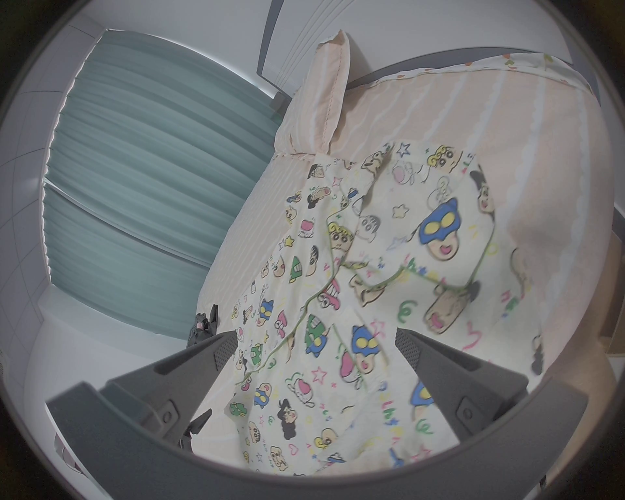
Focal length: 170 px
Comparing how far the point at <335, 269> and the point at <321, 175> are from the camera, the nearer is the point at <335, 269>.
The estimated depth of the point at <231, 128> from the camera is 1182 mm.
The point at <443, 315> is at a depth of 117 mm.
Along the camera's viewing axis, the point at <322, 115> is 419 mm out.
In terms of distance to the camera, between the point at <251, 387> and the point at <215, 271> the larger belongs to the point at <215, 271>.
